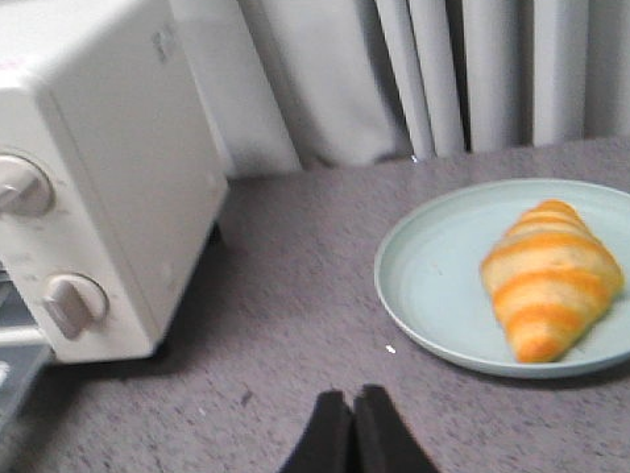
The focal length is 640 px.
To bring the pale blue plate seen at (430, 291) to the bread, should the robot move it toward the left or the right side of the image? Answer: Right.
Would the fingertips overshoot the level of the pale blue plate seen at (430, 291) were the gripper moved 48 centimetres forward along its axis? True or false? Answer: True.
